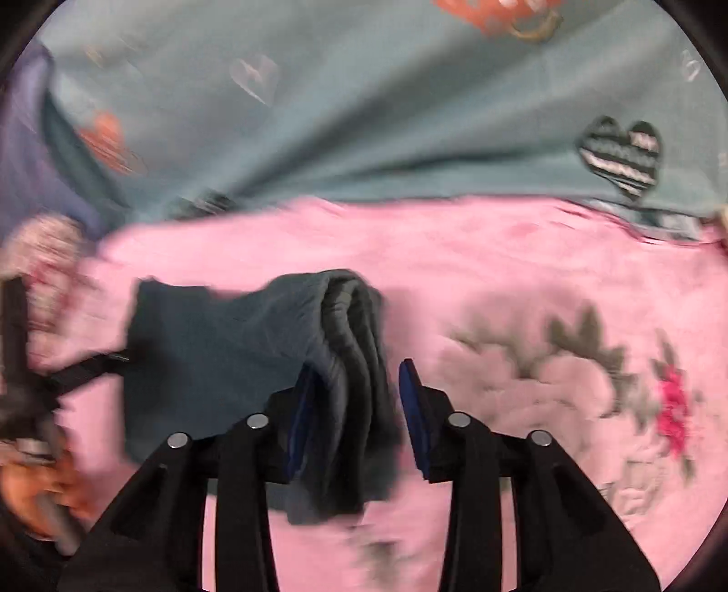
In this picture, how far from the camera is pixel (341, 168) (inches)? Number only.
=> 10.9
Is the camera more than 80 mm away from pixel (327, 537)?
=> yes
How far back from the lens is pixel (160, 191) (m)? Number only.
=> 0.361
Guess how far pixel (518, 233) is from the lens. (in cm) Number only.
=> 22.0
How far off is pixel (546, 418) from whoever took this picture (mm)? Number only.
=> 138
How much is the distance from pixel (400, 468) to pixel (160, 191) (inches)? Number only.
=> 20.0
